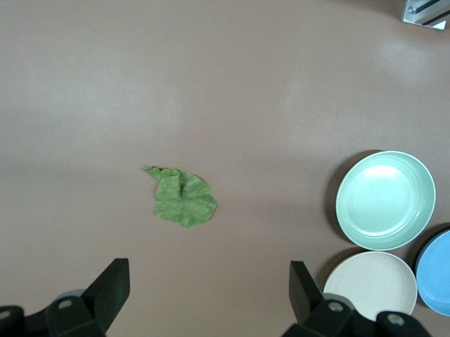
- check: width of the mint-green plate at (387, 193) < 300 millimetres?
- Yes.
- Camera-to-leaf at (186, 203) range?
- It's about 513 millimetres away.
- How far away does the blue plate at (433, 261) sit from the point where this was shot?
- That's 559 millimetres.
